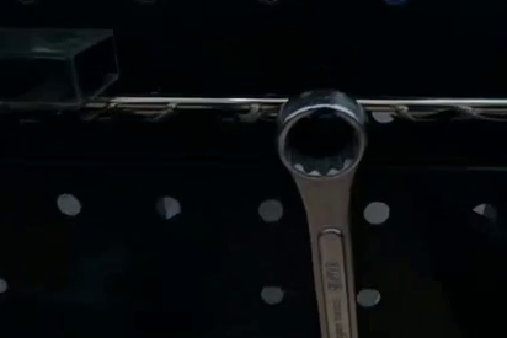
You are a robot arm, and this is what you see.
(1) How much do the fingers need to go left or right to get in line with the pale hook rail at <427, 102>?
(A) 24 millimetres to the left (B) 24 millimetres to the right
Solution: (B)
